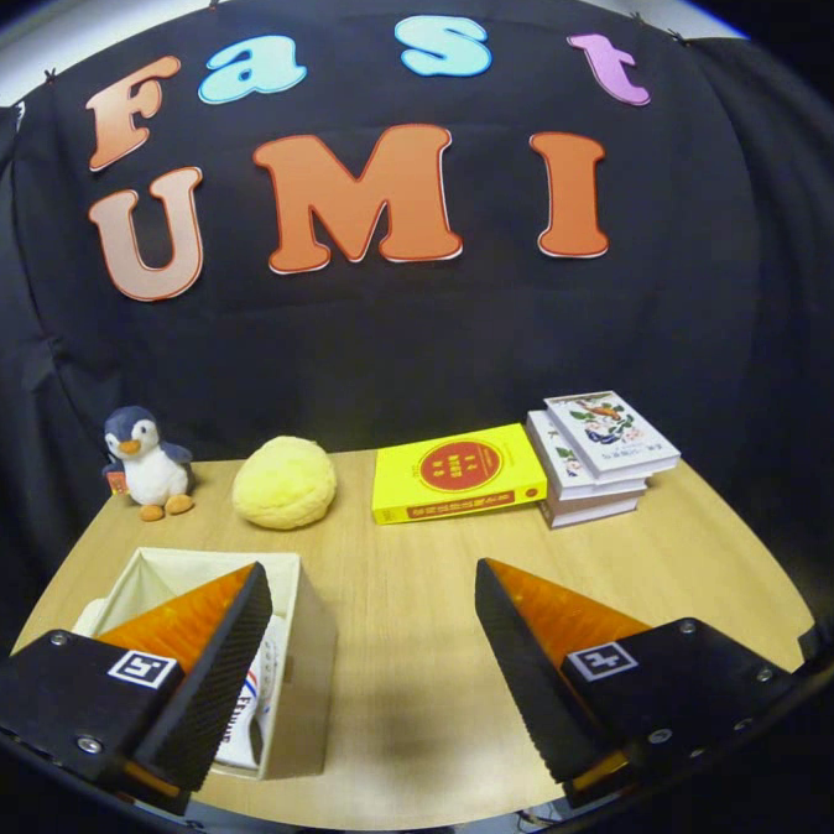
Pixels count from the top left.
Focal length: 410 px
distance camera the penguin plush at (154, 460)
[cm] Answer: It's about 64.4cm away.
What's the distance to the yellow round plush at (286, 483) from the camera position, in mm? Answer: 559mm or so.
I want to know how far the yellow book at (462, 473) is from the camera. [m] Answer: Looks like 0.601m.
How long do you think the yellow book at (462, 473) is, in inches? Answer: It comes to about 10.2in.
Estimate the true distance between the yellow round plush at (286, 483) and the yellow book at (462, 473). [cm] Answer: Somewhere around 26.3cm.
